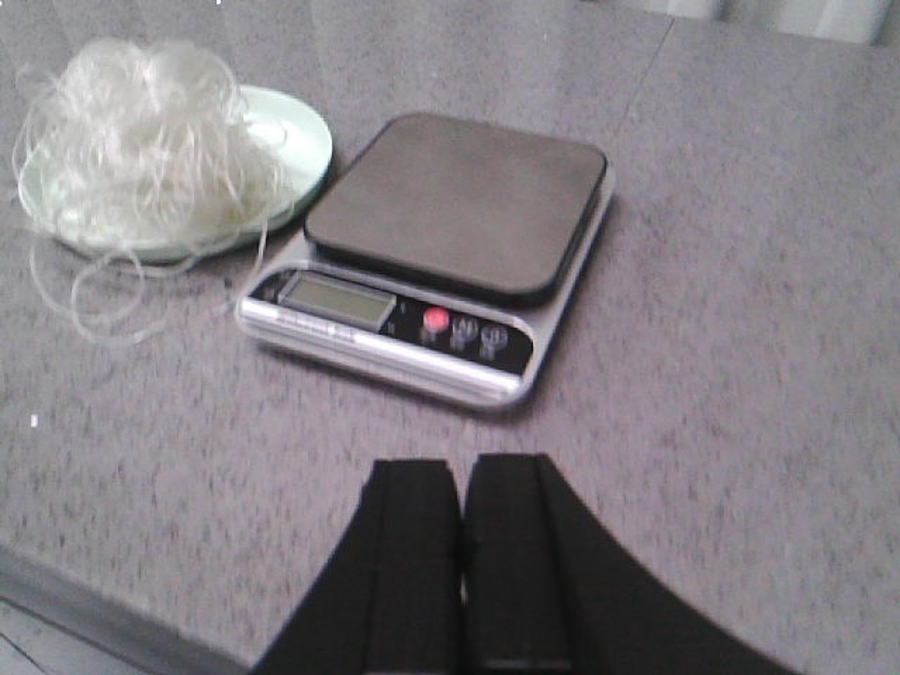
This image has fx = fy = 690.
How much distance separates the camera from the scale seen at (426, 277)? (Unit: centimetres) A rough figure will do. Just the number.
34
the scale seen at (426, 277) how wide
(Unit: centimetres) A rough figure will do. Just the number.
14
